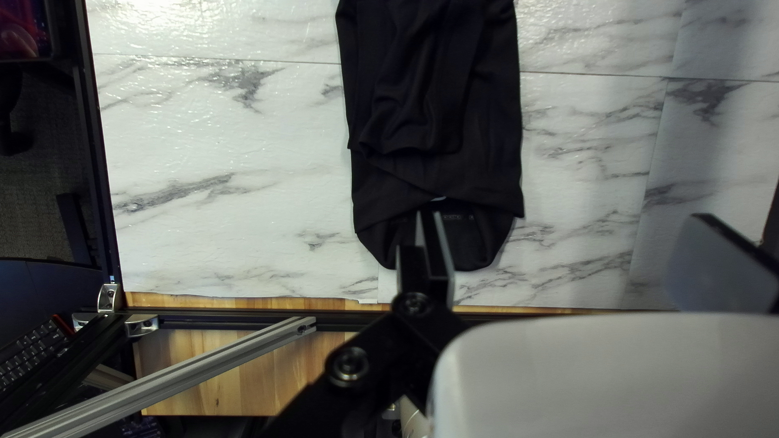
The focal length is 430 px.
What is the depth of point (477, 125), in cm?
45.3
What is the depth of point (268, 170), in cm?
48.0
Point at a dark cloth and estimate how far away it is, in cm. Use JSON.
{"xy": [428, 49], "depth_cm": 41.4}
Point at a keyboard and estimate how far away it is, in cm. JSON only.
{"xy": [41, 342], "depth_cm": 69.3}
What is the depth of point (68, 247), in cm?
134.0
